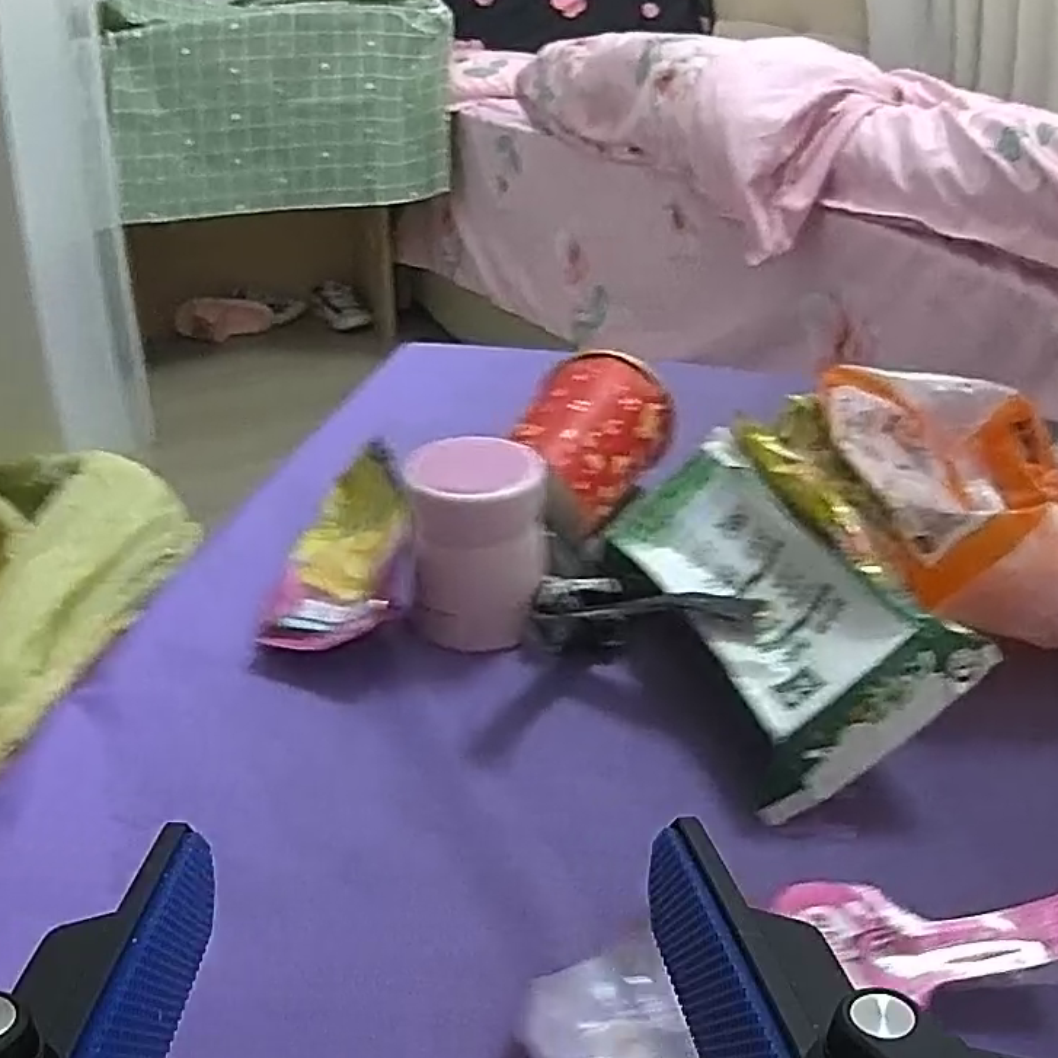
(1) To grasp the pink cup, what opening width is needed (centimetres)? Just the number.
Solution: 4.8
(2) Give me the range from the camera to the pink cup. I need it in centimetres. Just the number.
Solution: 30.7
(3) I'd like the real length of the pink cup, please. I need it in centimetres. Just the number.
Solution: 8.1
